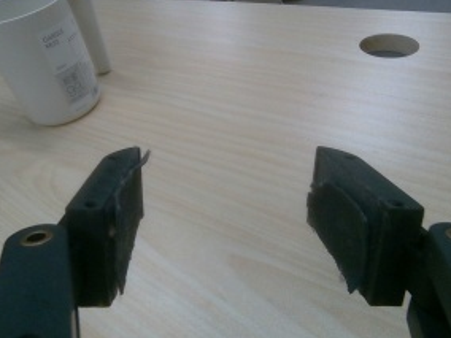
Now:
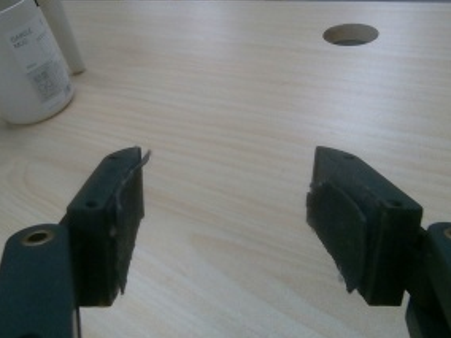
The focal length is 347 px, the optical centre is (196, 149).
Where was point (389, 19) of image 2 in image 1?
[425, 30]
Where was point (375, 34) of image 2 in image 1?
[415, 46]
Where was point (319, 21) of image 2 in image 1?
[350, 29]
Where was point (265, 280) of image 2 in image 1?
[309, 308]
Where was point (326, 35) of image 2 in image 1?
[362, 45]
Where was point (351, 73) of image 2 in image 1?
[390, 87]
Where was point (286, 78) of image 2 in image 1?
[321, 89]
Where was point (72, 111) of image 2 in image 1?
[98, 114]
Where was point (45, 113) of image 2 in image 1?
[71, 115]
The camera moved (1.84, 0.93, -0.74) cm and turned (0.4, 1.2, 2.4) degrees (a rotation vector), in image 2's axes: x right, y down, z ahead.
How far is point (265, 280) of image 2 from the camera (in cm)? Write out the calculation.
In image 1: (309, 308)
Lens distortion: small
With the camera's turn undone = (309, 308) rotated by (-0.4, -1.2, -2.4) degrees = (308, 305)
Disparity in x = 308 - 265 = 43 px
Pixels from centre = 308 - 196 = 112 px
Depth = (focal length * move right - pixels from centre * move ahead) / disparity = (347 * 1.84 - 112 * (-0.74)) / 43 = (638.48 - (-82.88)) / 43 = 721.36 / 43 = 16.8 cm
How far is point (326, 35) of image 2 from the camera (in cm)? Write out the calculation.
In image 1: (362, 45)
Lens distortion: small
With the camera's turn undone = (362, 45) rotated by (-0.4, -1.2, -2.4) degrees = (348, 42)
Disparity in x = 348 - 326 = 22 px
Pixels from centre = 348 - 196 = 152 px
Depth = (focal length * move right - pixels from centre * move ahead) / disparity = (347 * 1.84 - 152 * (-0.74)) / 22 = (638.48 - (-112.48)) / 22 = 750.96 / 22 = 34.1 cm
